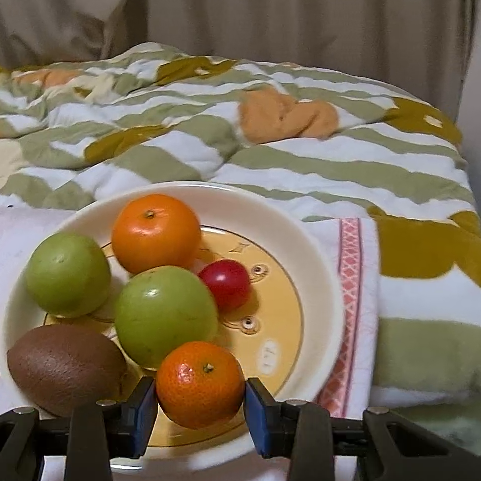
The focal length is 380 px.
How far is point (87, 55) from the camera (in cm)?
117.5
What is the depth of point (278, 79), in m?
0.880
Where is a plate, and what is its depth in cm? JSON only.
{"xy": [283, 338], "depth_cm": 21.3}
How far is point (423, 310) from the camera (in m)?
0.334
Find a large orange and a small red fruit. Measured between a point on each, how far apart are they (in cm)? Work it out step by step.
Large orange: at (154, 231), depth ~ 22.1 cm
Small red fruit: at (227, 279), depth ~ 21.5 cm
Offset across the image ~ 5.1 cm
Depth offset = 22.1 - 21.5 = 0.6 cm
Distance = sqrt(offset across the image**2 + depth offset**2) = sqrt(5.1**2 + 0.6**2) = 5.1 cm
